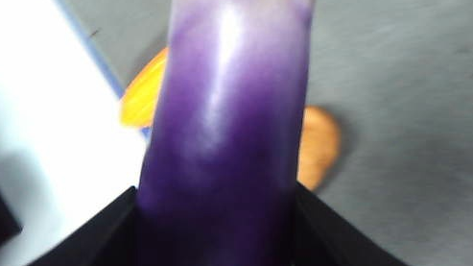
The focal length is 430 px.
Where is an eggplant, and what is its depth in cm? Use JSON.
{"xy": [227, 154], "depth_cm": 9.1}
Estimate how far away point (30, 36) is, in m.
0.385
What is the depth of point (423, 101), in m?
0.364
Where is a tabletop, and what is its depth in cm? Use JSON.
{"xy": [414, 57], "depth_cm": 36.8}
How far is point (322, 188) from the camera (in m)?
0.361
